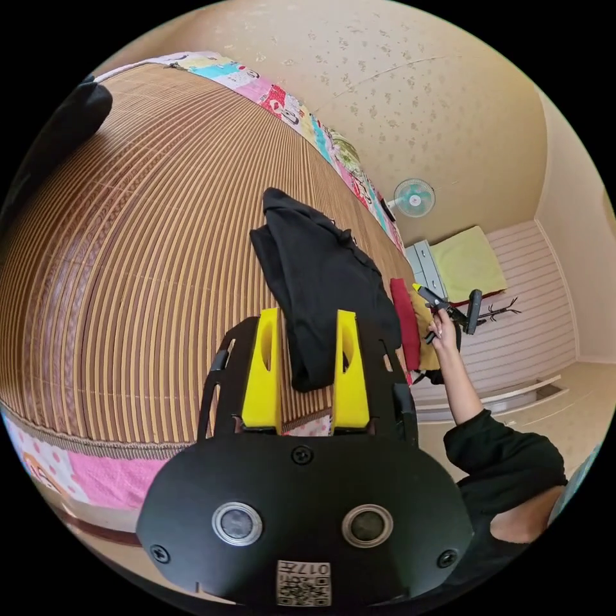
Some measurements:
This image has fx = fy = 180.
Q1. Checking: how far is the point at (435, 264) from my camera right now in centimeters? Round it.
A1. The camera is 218cm from the point at (435, 264).

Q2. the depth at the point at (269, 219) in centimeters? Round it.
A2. 27cm, roughly.

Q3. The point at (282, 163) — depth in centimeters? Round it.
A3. The camera is 38cm from the point at (282, 163).

